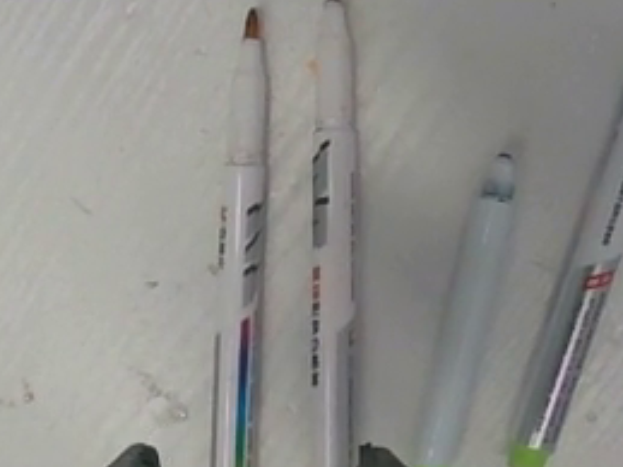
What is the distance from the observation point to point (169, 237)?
23.8 cm

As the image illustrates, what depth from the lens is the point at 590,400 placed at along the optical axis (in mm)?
228

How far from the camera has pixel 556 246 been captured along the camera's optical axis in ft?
0.74

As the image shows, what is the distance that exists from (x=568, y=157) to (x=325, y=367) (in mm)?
75

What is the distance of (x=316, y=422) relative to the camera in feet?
0.75

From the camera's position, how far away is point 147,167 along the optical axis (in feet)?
0.78

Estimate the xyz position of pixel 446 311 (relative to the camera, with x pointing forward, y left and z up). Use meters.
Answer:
(0.230, -0.033, -0.019)

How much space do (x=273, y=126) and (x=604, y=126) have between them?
0.08m

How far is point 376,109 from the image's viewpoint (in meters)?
0.23

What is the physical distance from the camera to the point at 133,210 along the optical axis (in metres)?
0.24

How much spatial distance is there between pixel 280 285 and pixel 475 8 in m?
0.08

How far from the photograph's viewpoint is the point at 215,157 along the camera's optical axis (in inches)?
9.28

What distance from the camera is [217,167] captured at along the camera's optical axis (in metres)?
0.24

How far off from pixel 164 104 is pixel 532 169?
3.55 inches

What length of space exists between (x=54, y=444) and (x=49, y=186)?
69 mm

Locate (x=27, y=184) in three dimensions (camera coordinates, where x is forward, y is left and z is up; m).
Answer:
(0.242, 0.073, 0.012)

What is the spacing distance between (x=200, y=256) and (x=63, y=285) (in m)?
0.04

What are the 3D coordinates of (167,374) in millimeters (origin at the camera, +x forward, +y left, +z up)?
(241, 38, -37)
